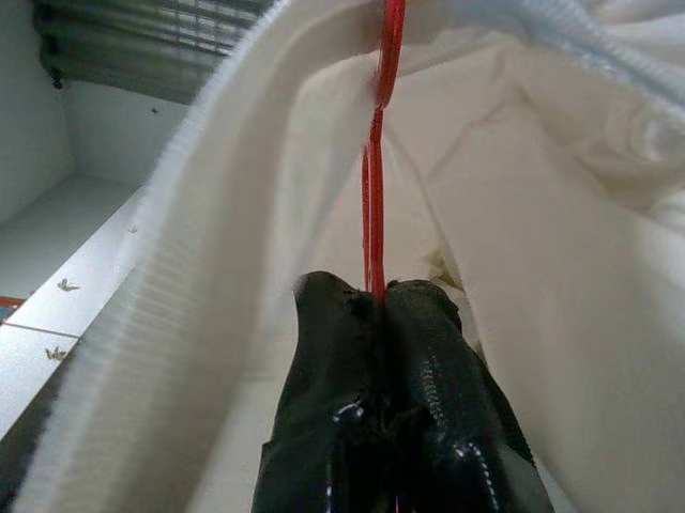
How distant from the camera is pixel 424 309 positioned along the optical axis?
0.255 feet

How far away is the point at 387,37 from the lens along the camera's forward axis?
0.11 m

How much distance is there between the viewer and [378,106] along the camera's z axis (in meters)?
0.12

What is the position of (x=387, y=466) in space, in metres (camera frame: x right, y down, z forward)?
(0.006, 0.029, 0.058)

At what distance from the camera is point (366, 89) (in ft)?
0.38

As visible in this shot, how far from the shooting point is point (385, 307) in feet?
0.28

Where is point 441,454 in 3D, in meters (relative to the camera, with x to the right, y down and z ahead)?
(0.013, 0.026, 0.056)

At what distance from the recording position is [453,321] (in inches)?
3.11

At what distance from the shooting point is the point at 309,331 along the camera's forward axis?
0.07 m

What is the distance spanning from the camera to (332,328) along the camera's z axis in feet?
0.23

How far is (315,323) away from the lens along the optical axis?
0.247ft
